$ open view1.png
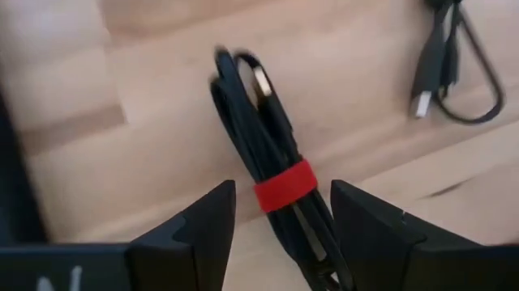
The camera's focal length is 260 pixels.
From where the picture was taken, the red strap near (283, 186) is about 119 millimeters away.
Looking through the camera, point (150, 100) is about 147 millimeters away.
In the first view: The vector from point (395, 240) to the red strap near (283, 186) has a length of 60 millimeters.
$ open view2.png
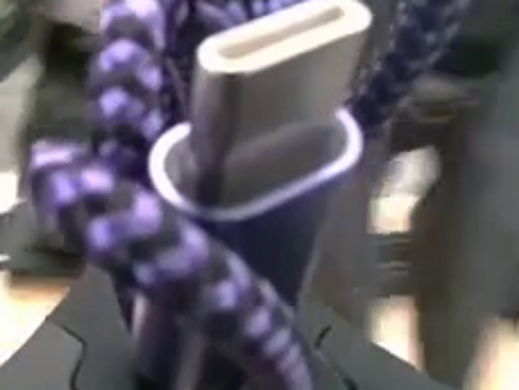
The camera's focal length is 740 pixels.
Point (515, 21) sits 181 millimeters from the camera.
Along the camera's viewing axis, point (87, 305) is 79 millimeters out.
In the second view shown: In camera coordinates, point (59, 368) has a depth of 64 millimeters.
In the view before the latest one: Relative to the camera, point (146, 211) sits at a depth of 142 millimeters.
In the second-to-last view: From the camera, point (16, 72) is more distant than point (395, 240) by 80 millimeters.
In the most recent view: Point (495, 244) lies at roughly 155 millimeters from the camera.
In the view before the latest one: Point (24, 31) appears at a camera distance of 146 millimeters.
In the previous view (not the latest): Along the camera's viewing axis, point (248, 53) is 137 millimeters out.
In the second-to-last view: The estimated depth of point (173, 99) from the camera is 147 millimeters.
